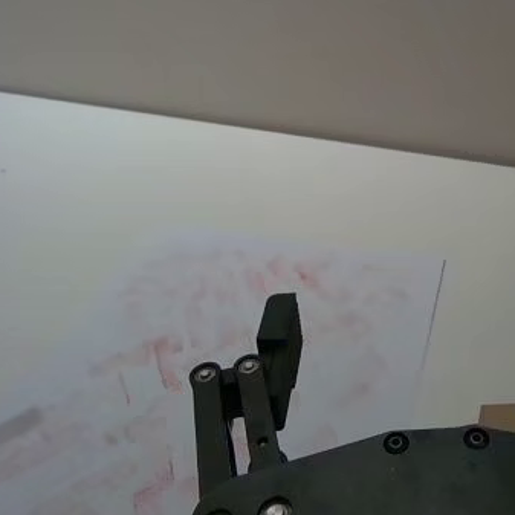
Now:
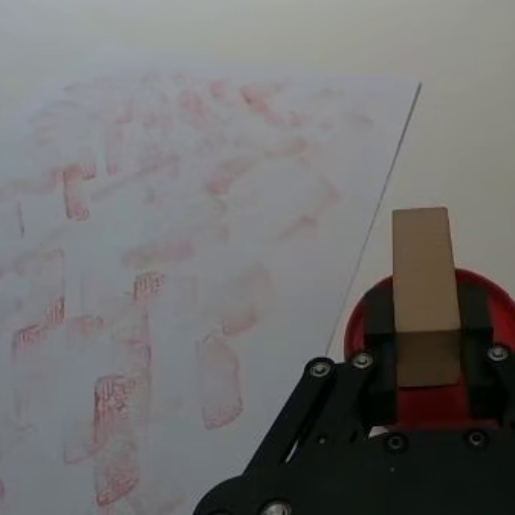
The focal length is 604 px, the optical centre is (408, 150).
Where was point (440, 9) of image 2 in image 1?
[453, 188]
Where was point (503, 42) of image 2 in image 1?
[508, 218]
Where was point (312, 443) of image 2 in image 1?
on the gripper
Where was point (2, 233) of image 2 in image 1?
[111, 403]
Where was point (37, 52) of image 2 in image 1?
[116, 233]
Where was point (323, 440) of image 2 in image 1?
on the gripper
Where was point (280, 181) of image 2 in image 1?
[337, 350]
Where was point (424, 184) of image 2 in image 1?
[456, 351]
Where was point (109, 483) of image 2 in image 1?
out of view
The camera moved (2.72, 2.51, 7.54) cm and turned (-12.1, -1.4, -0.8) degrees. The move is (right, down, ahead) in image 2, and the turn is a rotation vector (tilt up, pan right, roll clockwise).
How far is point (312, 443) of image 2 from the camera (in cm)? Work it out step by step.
In image 1: it moves with the camera, so can't triangulate
Estimated depth ~ 12.0 cm
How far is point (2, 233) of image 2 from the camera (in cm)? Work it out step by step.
In image 1: (111, 403)
Lens distortion: too large to triangulate
Estimated depth ~ 25.4 cm
